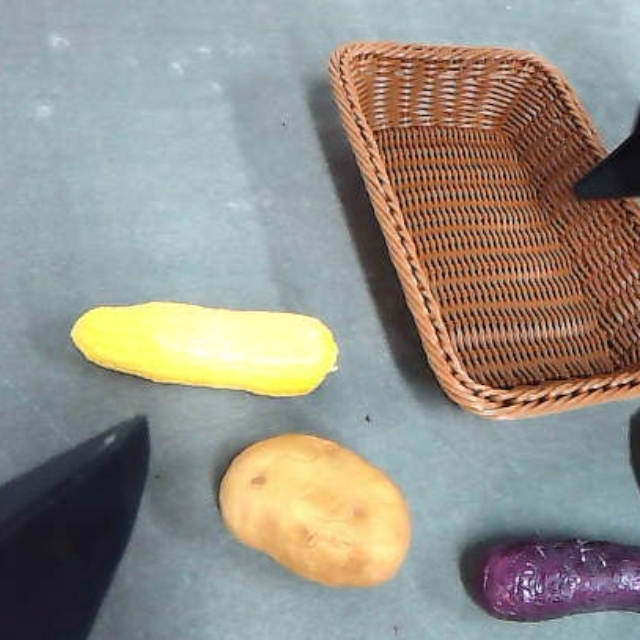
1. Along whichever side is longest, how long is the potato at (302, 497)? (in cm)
9.1
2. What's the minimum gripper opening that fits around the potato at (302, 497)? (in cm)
5.9
